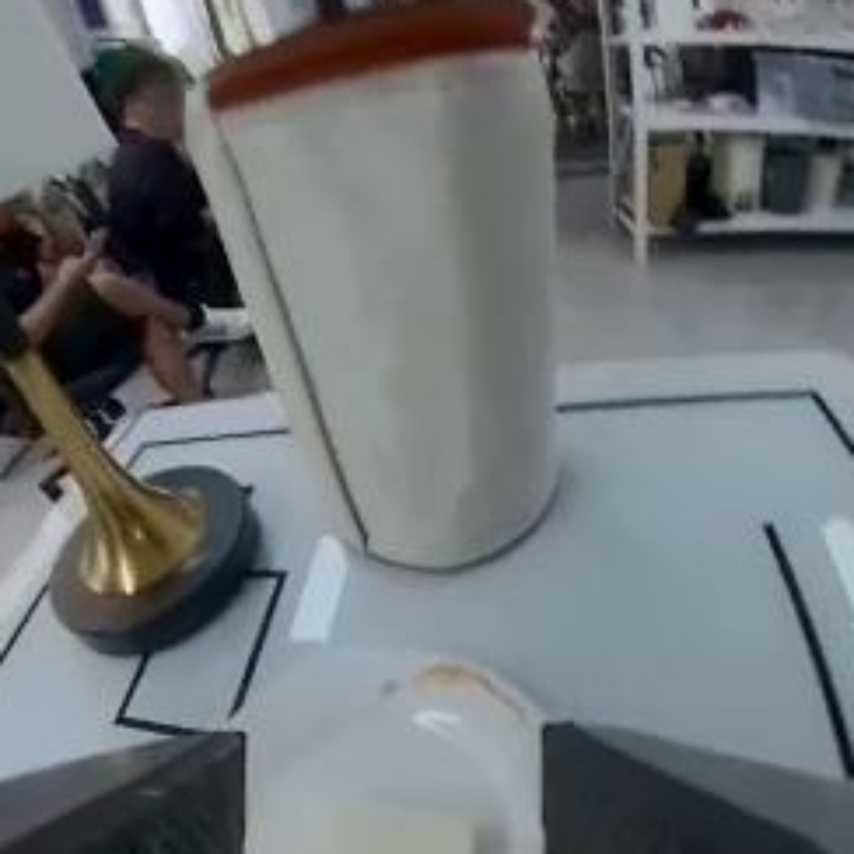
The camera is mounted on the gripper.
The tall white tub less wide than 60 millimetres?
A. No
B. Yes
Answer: A
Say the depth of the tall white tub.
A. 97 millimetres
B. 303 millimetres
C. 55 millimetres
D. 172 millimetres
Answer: D
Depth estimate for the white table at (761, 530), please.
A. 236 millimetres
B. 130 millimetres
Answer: A
